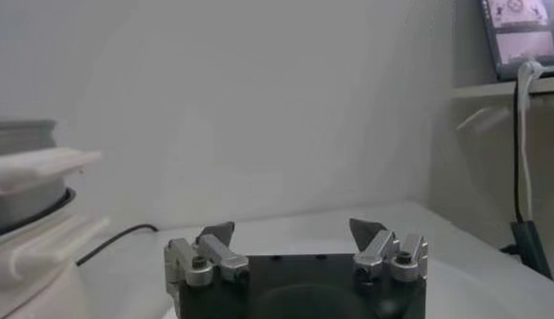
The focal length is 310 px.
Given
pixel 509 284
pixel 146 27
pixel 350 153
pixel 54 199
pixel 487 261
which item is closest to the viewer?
pixel 54 199

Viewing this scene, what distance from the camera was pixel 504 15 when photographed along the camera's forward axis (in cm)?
53.6

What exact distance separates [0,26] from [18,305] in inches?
20.17

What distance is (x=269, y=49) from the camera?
570mm

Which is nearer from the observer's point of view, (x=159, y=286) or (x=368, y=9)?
(x=159, y=286)

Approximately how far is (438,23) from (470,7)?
7.4 cm

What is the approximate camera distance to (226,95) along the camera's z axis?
575mm

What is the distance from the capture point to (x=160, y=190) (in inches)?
23.30

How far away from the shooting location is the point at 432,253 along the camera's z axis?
16.63 inches

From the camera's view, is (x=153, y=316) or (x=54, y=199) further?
(x=153, y=316)

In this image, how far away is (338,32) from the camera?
57.9 cm

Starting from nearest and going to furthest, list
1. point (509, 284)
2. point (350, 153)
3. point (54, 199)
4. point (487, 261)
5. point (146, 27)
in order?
point (54, 199) → point (509, 284) → point (487, 261) → point (146, 27) → point (350, 153)

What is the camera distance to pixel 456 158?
641 millimetres

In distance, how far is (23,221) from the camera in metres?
0.227

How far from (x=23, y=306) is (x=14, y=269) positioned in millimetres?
46

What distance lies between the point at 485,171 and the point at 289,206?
424mm

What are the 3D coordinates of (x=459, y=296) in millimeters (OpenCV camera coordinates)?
(195, 146, 327)

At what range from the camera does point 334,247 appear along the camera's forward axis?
1.561ft

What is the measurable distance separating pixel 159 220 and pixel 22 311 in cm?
37.6

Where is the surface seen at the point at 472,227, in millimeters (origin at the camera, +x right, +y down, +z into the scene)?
(424, 146, 665)

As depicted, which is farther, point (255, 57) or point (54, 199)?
point (255, 57)

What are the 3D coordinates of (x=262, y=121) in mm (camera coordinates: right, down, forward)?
(-27, -71, 590)

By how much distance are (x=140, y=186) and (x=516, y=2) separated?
75.5cm
